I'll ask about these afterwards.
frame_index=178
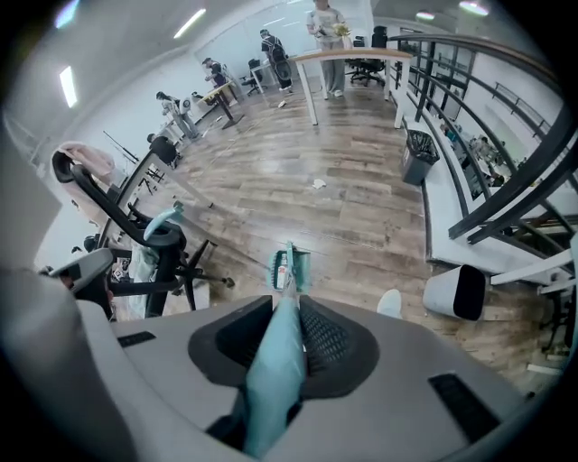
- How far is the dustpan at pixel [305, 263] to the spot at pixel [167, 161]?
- 374 centimeters
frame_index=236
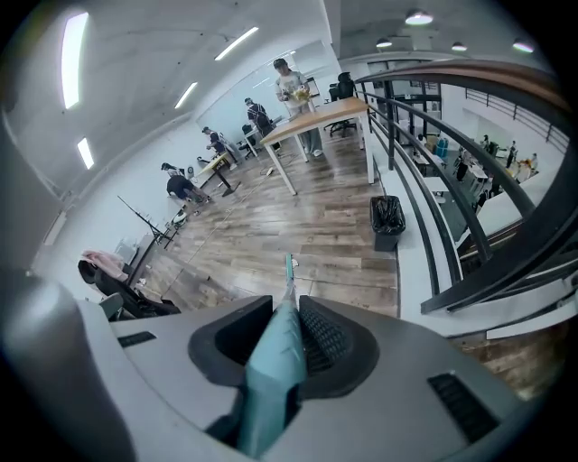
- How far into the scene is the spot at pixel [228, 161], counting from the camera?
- 464 centimeters
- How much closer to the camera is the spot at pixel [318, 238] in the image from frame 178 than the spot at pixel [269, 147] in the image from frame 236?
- 41 centimeters
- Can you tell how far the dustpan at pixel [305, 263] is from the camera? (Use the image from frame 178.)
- 81 centimeters
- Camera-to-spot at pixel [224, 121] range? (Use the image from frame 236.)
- 404 centimeters
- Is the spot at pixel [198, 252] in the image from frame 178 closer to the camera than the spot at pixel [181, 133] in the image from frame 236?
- yes
